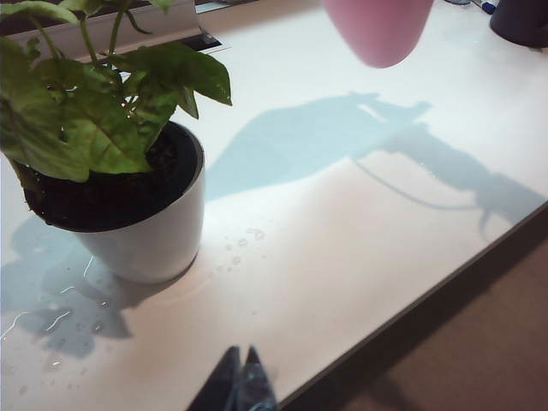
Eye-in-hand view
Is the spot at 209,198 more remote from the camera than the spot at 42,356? yes
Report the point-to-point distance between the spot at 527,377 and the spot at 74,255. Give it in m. 1.167 meters
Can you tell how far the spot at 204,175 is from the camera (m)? 0.337 meters
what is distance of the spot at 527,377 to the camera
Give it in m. 1.054 meters
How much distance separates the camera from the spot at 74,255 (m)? 0.412 meters
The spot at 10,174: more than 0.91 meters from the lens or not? no
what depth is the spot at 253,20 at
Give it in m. 0.810 meters
